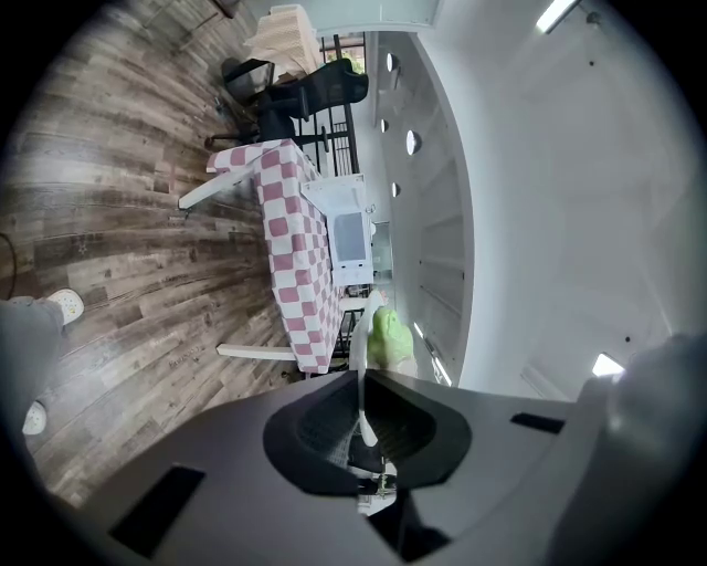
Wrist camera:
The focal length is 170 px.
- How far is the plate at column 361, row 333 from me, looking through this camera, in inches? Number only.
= 4.3
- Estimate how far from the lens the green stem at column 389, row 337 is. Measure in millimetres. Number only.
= 107
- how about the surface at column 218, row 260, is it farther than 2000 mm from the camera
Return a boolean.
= False
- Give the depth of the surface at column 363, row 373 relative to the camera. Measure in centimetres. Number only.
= 10.2
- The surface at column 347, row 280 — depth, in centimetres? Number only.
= 99.1
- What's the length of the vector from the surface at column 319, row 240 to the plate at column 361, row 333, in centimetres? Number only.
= 80.0
